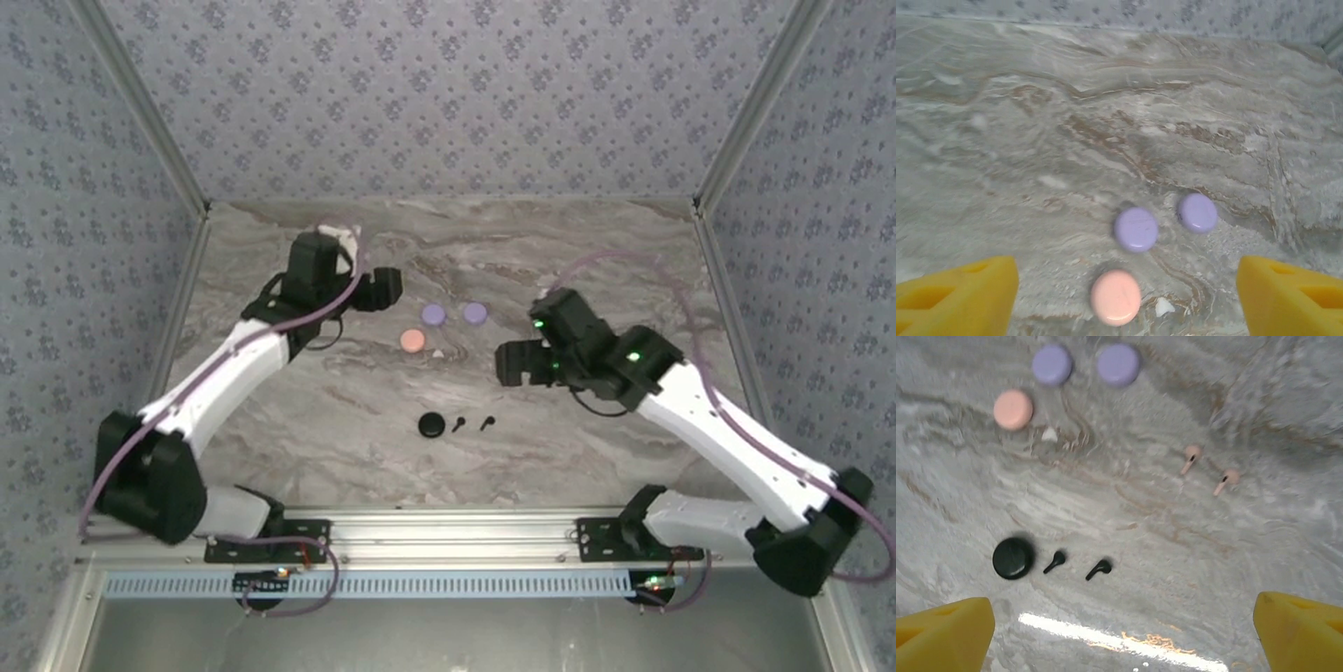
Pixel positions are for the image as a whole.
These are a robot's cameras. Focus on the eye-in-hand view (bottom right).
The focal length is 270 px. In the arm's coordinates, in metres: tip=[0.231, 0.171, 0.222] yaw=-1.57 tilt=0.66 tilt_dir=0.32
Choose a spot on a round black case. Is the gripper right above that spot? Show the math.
Round black case: at (1012, 557)
Where the gripper would land: (1167, 571)
Offset right in the picture ≈ -0.170 m
Offset up in the picture ≈ 0.016 m
Picture right, in the arm's axes = (cos(yaw), sin(yaw)) = (cos(-1.57), sin(-1.57)) = (0.001, -1.000)
Picture up, in the arm's axes = (-sin(yaw), cos(yaw)) = (1.000, 0.001)
Move = offset right × picture right + offset up × picture up = -0.170 × (0.001, -1.000) + 0.016 × (1.000, 0.001) = (0.016, 0.170) m
Goal = tip + move = (0.231, 0.171) + (0.016, 0.170) = (0.247, 0.341) m
Distance to move = √(0.016² + 0.170²) = 0.171 m
Lined up (within 0.02 m)? 0.171 ≥ 0.02, so no
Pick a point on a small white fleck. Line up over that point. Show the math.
Small white fleck: at (1049, 435)
Where the gripper would land: (1167, 571)
Offset right in the picture ≈ -0.136 m
Offset up in the picture ≈ 0.164 m
Picture right, in the arm's axes = (cos(yaw), sin(yaw)) = (cos(-1.57), sin(-1.57)) = (0.001, -1.000)
Picture up, in the arm's axes = (-sin(yaw), cos(yaw)) = (1.000, 0.001)
Move = offset right × picture right + offset up × picture up = -0.136 × (0.001, -1.000) + 0.164 × (1.000, 0.001) = (0.164, 0.136) m
Goal = tip + move = (0.231, 0.171) + (0.164, 0.136) = (0.395, 0.307) m
Distance to move = √(0.164² + 0.136²) = 0.213 m
Already lined up (within 0.02 m)? 0.213 ≥ 0.02, so no
